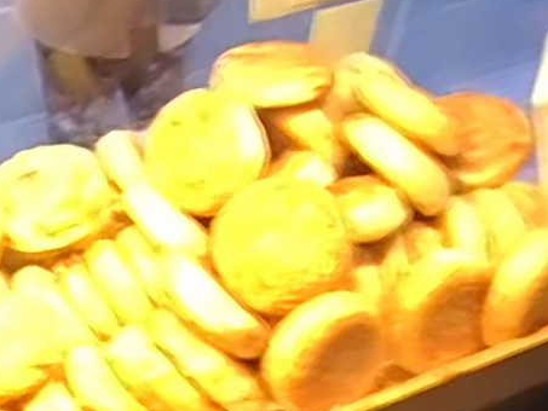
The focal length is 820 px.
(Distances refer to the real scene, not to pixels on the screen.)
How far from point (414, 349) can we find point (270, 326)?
0.381 feet

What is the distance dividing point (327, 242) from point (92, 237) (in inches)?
7.94

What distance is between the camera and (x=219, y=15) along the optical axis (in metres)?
1.757

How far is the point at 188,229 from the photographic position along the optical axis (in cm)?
63.2

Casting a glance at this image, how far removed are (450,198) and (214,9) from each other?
3.827ft

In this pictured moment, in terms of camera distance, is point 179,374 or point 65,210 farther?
point 65,210

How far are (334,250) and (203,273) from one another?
3.89 inches

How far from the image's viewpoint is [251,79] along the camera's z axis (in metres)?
0.703

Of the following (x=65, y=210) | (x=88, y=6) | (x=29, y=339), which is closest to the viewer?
(x=29, y=339)

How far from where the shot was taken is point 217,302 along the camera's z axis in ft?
1.878

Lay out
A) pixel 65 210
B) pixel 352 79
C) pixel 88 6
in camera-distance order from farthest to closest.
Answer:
pixel 88 6 > pixel 352 79 > pixel 65 210

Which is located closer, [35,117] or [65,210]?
[65,210]

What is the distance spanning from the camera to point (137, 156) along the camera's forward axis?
0.722 meters

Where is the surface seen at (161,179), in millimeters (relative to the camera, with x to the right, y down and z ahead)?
(-95, -22, 691)

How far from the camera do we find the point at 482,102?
77.8 cm

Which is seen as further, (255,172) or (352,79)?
(352,79)

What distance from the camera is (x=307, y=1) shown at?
0.796m

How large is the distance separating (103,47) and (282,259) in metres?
1.338

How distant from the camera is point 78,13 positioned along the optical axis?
1.765 m

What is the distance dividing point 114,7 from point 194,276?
1.287 metres

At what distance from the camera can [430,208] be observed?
0.717 meters

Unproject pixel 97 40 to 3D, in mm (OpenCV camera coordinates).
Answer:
(-392, -366, 1816)

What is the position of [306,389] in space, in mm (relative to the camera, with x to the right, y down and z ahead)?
(23, 131, 579)
